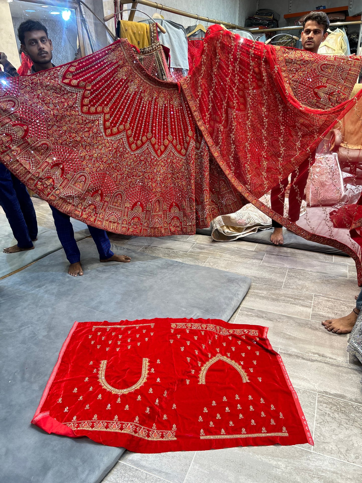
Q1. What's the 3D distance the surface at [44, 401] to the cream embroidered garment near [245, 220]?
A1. 1.92 meters

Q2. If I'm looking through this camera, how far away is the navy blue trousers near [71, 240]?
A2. 2.68 meters

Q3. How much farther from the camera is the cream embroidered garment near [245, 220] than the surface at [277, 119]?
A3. 0.93 meters

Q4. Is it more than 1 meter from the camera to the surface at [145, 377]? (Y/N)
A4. Y

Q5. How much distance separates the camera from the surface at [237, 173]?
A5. 2.42 meters

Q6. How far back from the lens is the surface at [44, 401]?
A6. 1.85 meters

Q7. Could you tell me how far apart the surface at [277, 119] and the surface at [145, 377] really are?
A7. 1.44 meters

